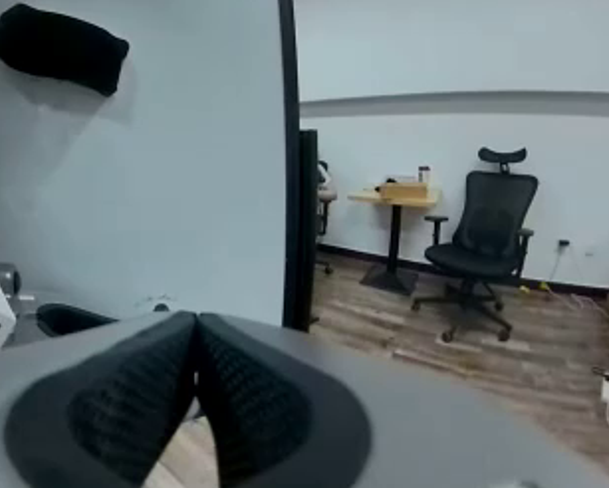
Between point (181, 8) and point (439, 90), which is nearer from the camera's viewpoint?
point (181, 8)

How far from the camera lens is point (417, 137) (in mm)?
2343

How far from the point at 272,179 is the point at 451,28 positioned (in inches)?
97.11

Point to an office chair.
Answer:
[490,215]

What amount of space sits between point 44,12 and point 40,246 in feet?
0.709

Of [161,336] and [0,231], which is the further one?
[0,231]

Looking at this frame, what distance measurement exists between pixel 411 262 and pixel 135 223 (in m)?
2.648

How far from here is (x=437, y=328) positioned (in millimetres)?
1992

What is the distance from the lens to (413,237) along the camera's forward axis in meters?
2.607

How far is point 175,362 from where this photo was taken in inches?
3.78

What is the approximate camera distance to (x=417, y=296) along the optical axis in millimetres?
2368

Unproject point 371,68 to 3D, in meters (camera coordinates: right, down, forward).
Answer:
(0.636, -1.387, 2.276)

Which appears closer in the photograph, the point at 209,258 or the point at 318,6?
the point at 209,258

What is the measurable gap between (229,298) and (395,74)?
8.095 feet

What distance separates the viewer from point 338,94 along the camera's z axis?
8.101ft

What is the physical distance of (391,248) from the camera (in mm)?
2621

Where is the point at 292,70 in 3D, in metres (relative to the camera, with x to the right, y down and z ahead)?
(-0.004, -0.201, 0.319)

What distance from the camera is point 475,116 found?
6.930 ft
